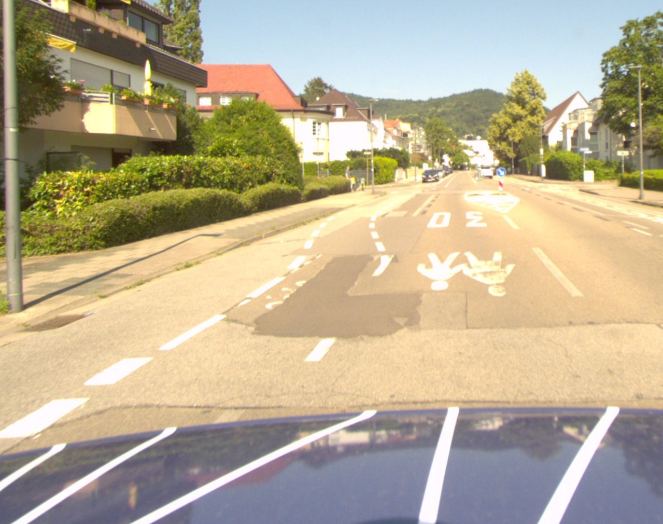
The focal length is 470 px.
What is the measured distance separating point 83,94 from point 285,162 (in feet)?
23.9

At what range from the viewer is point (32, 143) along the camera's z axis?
53.6 ft

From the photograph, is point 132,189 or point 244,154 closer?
point 132,189

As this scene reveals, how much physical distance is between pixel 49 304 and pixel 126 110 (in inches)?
431

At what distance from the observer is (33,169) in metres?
16.5

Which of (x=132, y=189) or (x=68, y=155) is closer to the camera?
(x=132, y=189)

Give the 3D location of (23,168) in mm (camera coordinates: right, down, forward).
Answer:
(-8756, -3012, 16557)

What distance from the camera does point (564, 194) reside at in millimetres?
18929

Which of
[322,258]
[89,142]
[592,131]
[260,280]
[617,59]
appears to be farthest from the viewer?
[592,131]

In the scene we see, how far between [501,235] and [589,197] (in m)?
10.4

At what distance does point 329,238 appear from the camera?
12017 mm

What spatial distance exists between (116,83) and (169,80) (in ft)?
10.5

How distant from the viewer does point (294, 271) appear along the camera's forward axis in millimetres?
8396

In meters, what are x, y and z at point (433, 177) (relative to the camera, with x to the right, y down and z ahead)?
(10.87, -8.82, 48.52)

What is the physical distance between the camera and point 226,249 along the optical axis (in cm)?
1115

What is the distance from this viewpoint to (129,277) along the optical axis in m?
9.01

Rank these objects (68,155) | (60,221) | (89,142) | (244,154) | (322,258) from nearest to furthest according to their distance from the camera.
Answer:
(322,258) < (60,221) < (68,155) < (89,142) < (244,154)

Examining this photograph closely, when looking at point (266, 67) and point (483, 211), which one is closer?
point (483, 211)

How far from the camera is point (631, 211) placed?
38.7ft

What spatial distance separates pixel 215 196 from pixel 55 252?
4.65 m

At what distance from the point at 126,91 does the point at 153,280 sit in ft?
44.0

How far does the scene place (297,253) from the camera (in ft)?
32.8

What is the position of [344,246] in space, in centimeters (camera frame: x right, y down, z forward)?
(38, -36, 1048)
